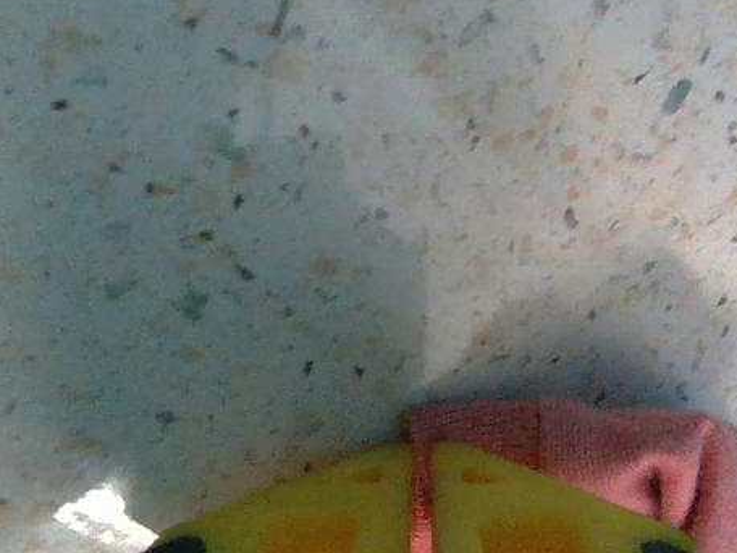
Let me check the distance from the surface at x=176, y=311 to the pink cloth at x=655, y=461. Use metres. Straight line: 0.065 metres.
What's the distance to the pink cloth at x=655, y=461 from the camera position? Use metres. Approximately 0.084 metres.
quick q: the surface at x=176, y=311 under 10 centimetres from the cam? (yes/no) yes
